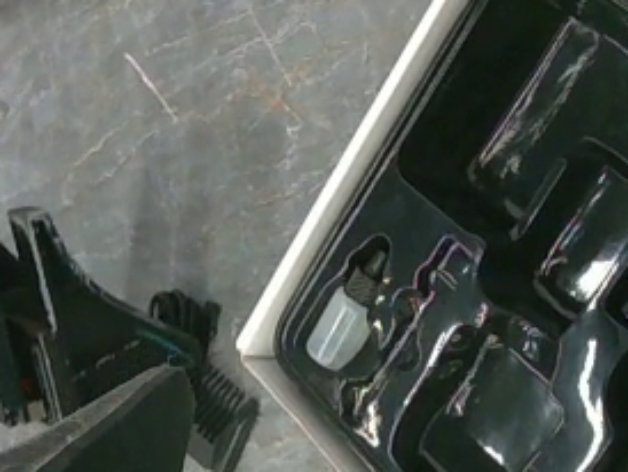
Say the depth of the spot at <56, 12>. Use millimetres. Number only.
623
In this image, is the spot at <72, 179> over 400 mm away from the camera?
yes
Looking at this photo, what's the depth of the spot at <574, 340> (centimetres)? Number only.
29.5
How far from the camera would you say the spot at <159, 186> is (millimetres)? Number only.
534
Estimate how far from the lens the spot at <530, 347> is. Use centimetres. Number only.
31.4
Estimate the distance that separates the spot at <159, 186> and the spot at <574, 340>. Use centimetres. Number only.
30.3
